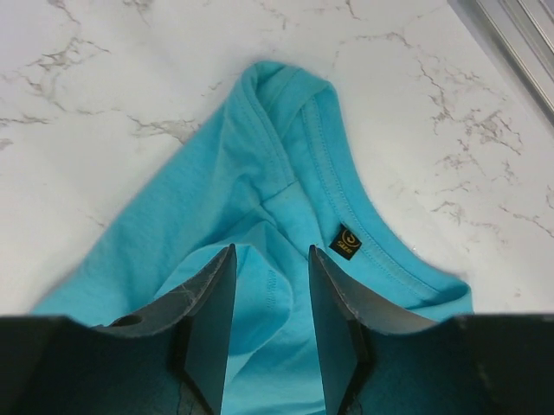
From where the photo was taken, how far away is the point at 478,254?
8.71 inches

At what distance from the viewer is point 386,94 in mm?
201

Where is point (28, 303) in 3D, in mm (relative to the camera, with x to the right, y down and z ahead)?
(-175, 68, 237)

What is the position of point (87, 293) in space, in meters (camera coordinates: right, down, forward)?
(-0.126, 0.057, 0.225)

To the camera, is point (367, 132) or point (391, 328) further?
point (367, 132)

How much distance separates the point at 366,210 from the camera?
0.700ft

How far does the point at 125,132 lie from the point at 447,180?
0.667 feet

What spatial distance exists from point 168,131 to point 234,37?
6.8 cm

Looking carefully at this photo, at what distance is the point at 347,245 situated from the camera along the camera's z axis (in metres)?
0.212

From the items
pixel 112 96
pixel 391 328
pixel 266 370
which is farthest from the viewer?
pixel 266 370

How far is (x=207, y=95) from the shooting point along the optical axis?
0.667 ft

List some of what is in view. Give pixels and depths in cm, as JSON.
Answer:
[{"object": "rail", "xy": [518, 34], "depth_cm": 19.8}, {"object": "small black label", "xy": [345, 242], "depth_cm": 21.2}]

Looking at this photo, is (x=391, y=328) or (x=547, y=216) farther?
(x=547, y=216)

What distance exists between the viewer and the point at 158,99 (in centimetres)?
20.4

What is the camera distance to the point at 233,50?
198 millimetres

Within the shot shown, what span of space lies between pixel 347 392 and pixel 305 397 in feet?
0.643

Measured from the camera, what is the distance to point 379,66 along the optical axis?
19.8 cm

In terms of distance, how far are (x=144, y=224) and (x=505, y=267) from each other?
0.239 metres
